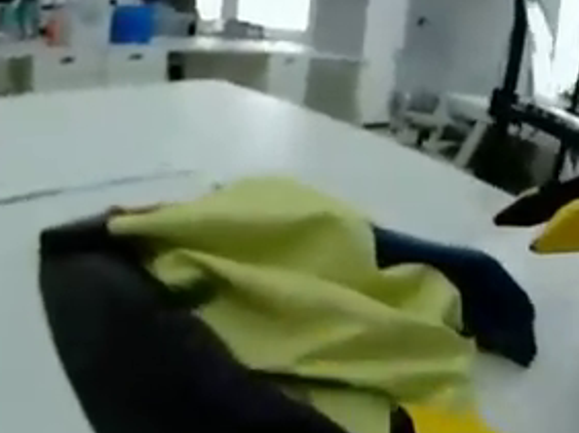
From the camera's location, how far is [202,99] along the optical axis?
93.1 centimetres

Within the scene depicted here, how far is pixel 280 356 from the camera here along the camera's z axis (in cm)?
23.6

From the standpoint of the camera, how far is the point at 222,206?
1.028 feet

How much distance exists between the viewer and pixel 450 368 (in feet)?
0.737

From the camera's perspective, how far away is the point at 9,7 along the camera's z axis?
4.215 m

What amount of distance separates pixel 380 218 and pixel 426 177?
0.733 feet

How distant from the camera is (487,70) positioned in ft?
13.635

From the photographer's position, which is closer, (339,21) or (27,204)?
(27,204)

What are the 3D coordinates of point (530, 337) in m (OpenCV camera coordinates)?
(0.190, 0.087, 0.288)

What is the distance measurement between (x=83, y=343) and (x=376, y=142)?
68.2 centimetres

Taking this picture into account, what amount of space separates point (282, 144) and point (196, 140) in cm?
13.6

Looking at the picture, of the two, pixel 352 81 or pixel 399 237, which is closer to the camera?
pixel 399 237

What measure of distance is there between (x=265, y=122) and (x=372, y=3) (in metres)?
3.682

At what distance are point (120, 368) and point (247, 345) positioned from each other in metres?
0.076

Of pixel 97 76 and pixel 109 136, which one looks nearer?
pixel 109 136

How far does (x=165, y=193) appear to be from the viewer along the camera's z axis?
450 millimetres

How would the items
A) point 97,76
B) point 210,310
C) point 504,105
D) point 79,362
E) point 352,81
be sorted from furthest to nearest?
point 352,81, point 97,76, point 504,105, point 210,310, point 79,362

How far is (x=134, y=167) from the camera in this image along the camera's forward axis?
50.8 centimetres

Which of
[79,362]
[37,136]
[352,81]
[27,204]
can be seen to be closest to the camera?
[79,362]

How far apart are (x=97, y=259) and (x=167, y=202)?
155mm

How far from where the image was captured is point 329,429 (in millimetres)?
195

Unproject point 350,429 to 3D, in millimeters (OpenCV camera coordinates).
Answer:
(37, 110, 208)

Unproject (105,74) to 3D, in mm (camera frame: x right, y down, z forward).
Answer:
(-978, -797, 2159)
